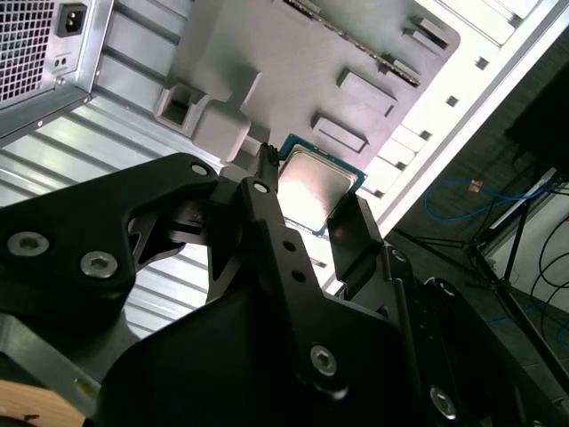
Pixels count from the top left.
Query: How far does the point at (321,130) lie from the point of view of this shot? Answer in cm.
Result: 34.5 cm
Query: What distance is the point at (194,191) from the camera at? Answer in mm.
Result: 107 mm
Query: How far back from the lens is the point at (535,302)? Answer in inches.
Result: 57.3 in
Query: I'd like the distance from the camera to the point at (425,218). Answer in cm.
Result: 140.8 cm
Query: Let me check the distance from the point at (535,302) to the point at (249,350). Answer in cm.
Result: 178.1 cm
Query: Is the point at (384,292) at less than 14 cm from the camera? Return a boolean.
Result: true
